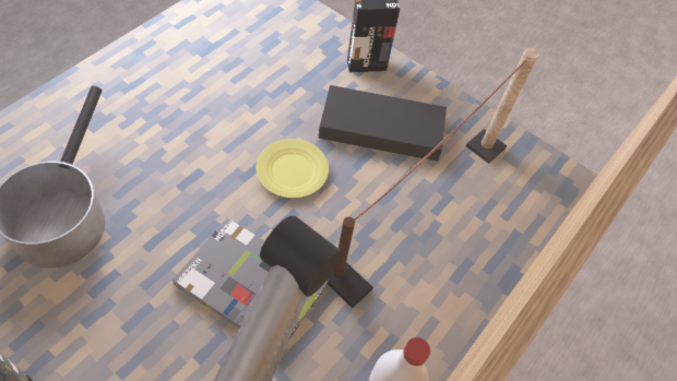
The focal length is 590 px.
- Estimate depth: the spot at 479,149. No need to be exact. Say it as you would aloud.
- forty-nine inches
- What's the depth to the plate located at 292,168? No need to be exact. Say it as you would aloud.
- forty-seven inches
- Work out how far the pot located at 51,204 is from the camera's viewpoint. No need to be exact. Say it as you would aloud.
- forty-three inches
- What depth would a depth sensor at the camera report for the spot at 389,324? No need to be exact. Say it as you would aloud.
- forty-one inches
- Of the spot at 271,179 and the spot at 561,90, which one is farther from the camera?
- the spot at 561,90
